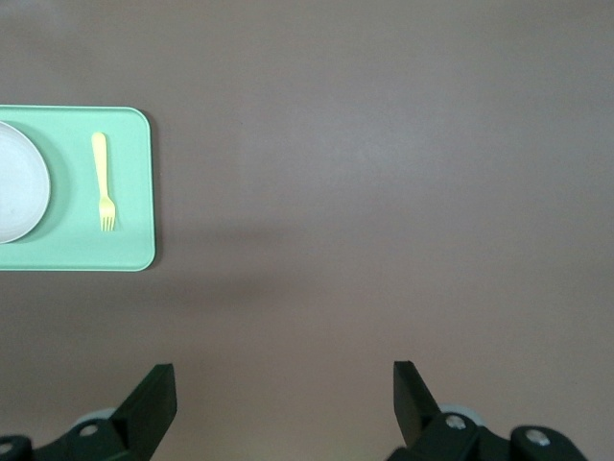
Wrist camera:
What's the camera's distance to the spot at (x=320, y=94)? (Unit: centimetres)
around 59.5 centimetres
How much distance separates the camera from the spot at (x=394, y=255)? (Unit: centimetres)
around 63.4 centimetres
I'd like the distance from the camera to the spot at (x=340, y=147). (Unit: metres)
around 0.607 metres
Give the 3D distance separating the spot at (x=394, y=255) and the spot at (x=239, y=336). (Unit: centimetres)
around 30.4 centimetres
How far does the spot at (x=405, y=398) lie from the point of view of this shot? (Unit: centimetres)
around 12.9 centimetres
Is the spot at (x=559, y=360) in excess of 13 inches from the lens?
yep
